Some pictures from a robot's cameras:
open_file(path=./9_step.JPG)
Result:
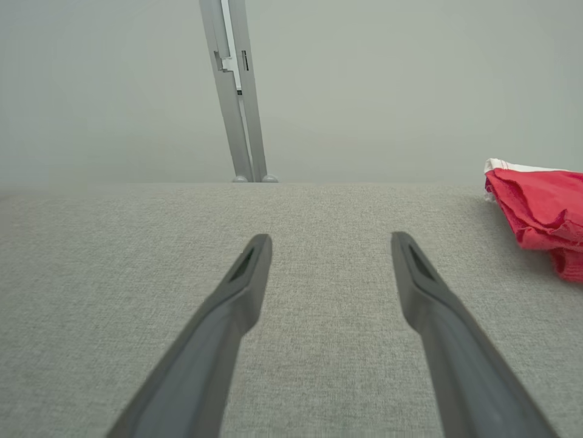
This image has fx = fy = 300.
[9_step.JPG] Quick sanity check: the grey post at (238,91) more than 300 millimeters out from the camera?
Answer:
Yes.
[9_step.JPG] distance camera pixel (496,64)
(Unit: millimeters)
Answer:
519 millimeters.
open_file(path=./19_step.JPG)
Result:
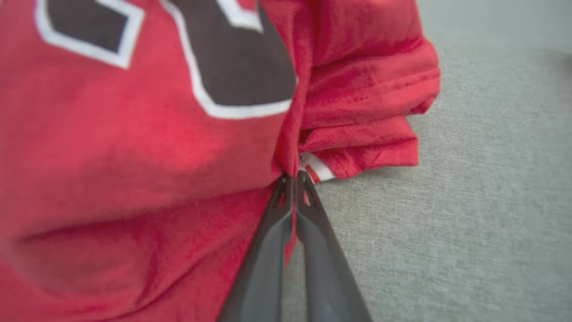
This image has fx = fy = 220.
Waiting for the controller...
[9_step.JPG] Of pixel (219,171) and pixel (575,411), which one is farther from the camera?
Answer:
Pixel (219,171).
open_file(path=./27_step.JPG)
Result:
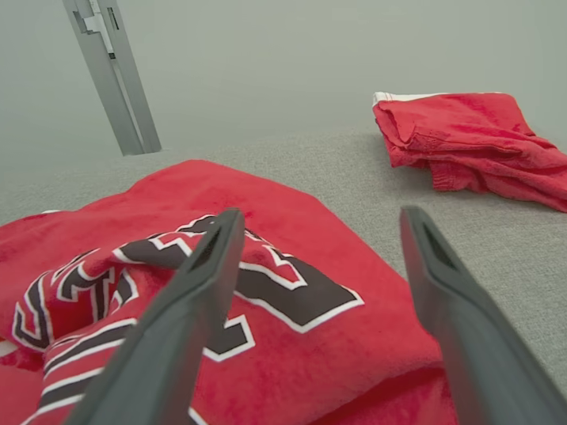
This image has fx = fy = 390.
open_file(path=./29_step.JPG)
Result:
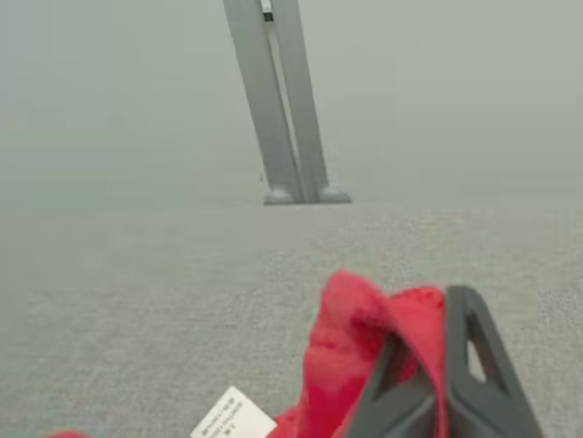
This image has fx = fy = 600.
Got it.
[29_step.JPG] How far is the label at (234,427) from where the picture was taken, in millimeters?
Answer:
252 millimeters.
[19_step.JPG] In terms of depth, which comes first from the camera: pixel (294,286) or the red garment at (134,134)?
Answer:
The red garment at (134,134).
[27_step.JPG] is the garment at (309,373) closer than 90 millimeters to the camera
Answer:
No.
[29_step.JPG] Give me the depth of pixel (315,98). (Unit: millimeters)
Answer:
719 millimeters.
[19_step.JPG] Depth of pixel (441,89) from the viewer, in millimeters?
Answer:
171 millimeters.
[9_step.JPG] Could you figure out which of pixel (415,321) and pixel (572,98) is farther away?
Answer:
Pixel (572,98).
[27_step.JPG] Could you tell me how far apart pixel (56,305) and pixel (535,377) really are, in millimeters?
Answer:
189 millimeters.
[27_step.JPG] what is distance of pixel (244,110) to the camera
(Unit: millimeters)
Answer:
743 millimeters.
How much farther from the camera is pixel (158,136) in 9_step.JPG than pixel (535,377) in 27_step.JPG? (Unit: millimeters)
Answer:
636 millimeters.
